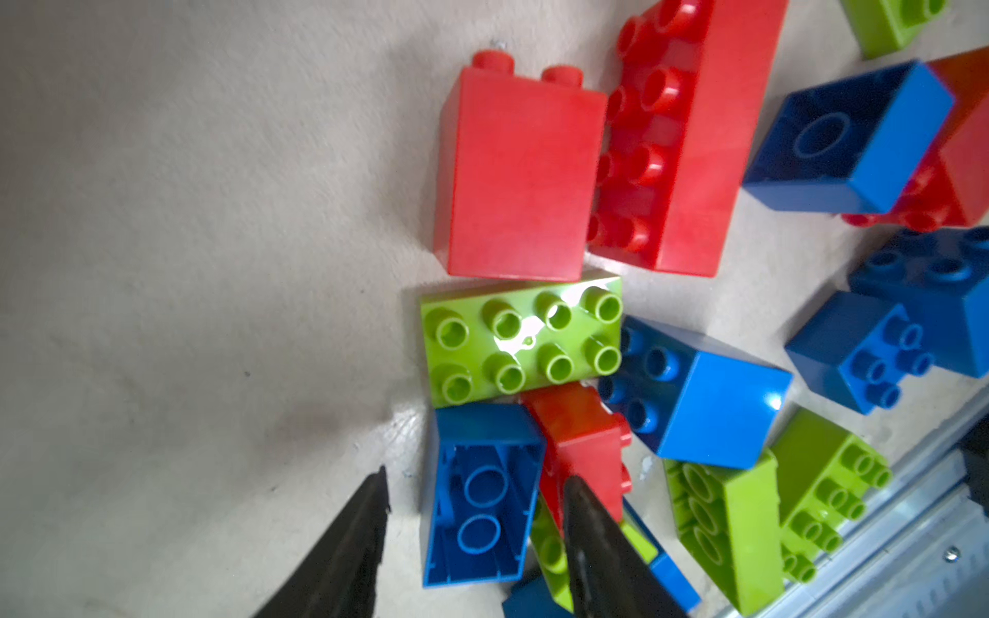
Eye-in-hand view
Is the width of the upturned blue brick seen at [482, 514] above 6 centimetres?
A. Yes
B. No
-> B.
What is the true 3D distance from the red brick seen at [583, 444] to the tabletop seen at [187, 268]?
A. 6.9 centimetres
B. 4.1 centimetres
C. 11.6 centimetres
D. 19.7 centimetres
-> C.
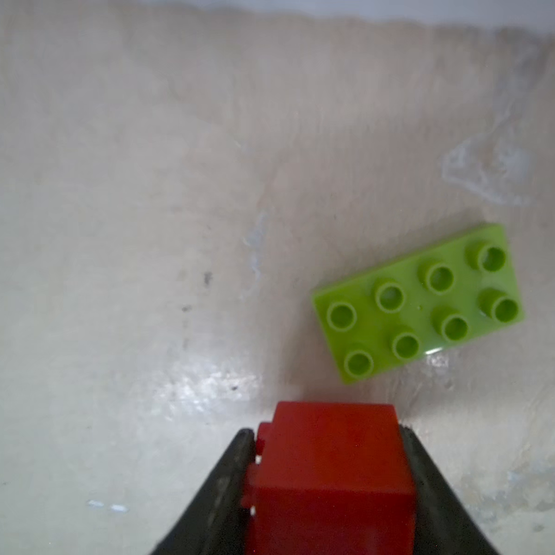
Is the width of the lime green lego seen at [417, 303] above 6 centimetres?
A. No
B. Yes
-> A.
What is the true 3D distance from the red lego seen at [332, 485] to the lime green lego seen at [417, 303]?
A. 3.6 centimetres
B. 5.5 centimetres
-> B.
